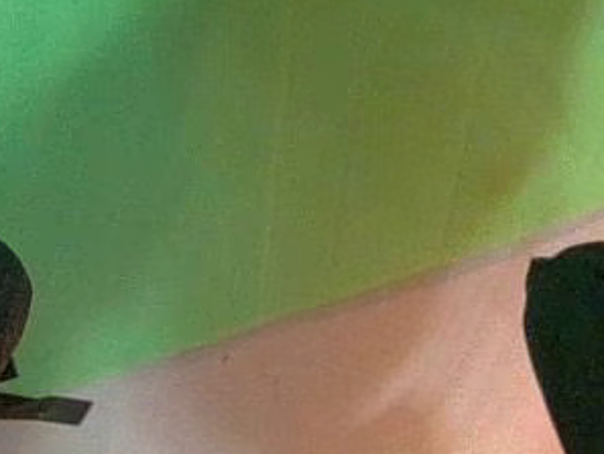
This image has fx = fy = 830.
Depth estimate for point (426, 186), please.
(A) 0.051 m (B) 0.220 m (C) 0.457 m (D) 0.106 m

C

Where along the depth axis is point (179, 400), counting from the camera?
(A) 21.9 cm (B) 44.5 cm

B

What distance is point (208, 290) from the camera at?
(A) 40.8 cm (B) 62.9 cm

A

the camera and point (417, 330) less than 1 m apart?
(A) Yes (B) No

A

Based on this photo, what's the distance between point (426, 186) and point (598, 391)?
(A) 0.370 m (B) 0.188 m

A

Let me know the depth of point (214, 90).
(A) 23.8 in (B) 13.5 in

B

